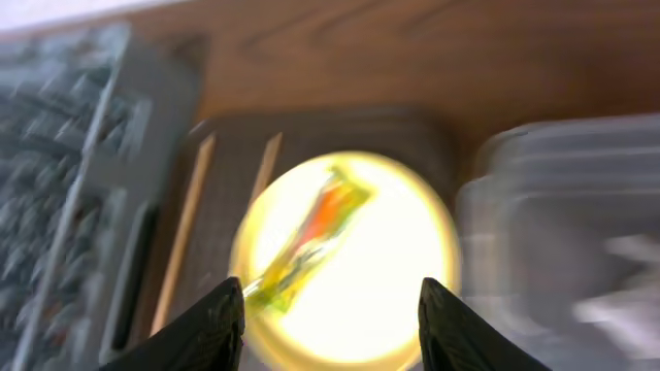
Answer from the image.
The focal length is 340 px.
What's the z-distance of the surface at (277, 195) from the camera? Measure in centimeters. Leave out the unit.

31

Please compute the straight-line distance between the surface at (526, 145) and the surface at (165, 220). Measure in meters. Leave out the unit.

0.34

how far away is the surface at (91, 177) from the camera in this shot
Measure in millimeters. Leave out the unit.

297

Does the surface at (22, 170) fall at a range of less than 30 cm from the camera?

No

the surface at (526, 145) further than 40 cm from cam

No

